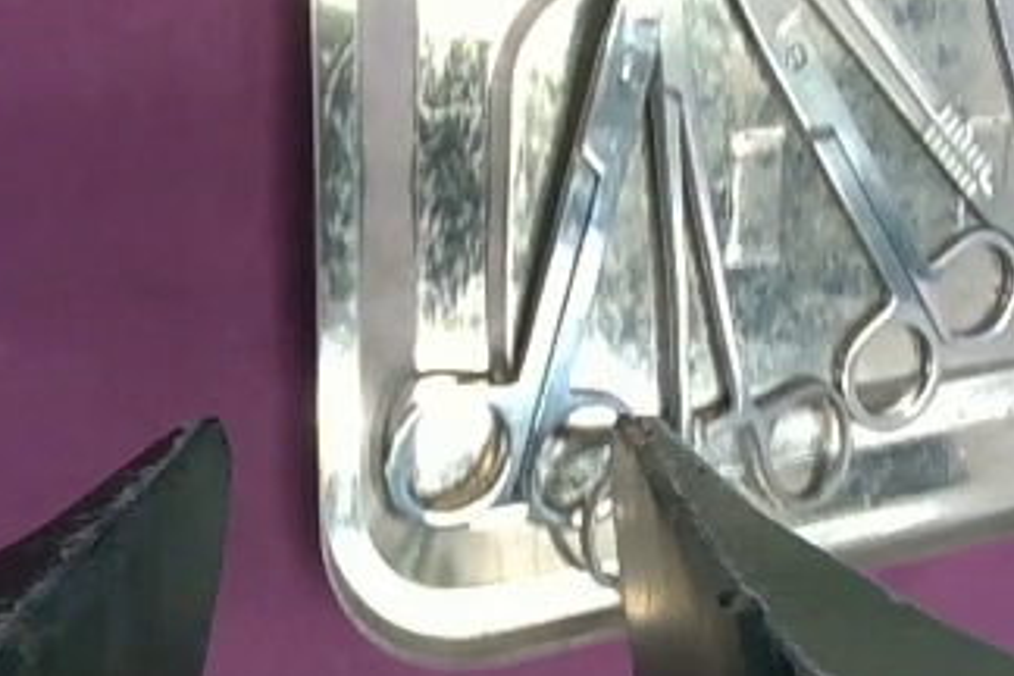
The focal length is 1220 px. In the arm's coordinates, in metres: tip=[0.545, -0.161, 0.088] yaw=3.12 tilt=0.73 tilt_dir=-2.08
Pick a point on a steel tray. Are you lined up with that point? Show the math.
Steel tray: pixel (352, 145)
Where the gripper would land if lowered vertically: (286, 297)
Error right in the image ≈ 0.011 m
Error up in the image ≈ 0.025 m
Image right, in the arm's axes = (cos(yaw), sin(yaw)) = (cos(3.12), sin(3.12)) = (-1.000, 0.022)
Image up, in the arm's axes = (-sin(yaw), cos(yaw)) = (-0.022, -1.000)
Move = error right × image right + error up × image up = 0.011 × (-1.000, 0.022) + 0.025 × (-0.022, -1.000) = (-0.012, -0.025) m
Target = tip + move = (0.545, -0.161) + (-0.012, -0.025) = (0.533, -0.186) m
Length of the move = √((-0.012)² + (-0.025)²) = 0.028 m
Lined up (within 0.02 m)? 0.028 ≥ 0.02, so no
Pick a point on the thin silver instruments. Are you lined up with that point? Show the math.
Thin silver instruments: pixel (846, 173)
Where the gripper would land if lowered vertically: (286, 297)
Error right in the image ≈ 0.116 m
Error up in the image ≈ 0.015 m
Image right, in the arm's axes = (cos(yaw), sin(yaw)) = (cos(3.12), sin(3.12)) = (-1.000, 0.022)
Image up, in the arm's axes = (-sin(yaw), cos(yaw)) = (-0.022, -1.000)
Move = error right × image right + error up × image up = 0.116 × (-1.000, 0.022) + 0.015 × (-0.022, -1.000) = (-0.116, -0.012) m
Target = tip + move = (0.545, -0.161) + (-0.116, -0.012) = (0.429, -0.173) m
Length of the move = √((-0.116)² + (-0.012)²) = 0.117 m
Lined up (within 0.02 m)? 0.117 ≥ 0.02, so no
